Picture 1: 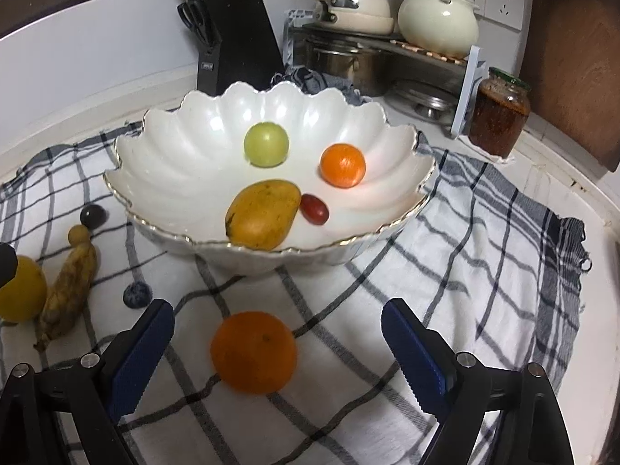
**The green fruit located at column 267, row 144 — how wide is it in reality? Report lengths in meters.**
0.048 m

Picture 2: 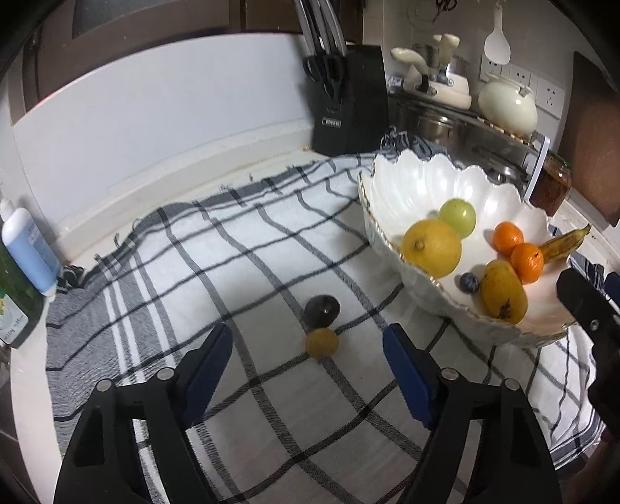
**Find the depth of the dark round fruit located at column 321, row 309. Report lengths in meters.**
0.172 m

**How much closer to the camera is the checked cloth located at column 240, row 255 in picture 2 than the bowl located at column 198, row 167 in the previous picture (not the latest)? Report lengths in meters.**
0.059 m

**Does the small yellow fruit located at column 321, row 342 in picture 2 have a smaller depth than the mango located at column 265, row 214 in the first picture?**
yes

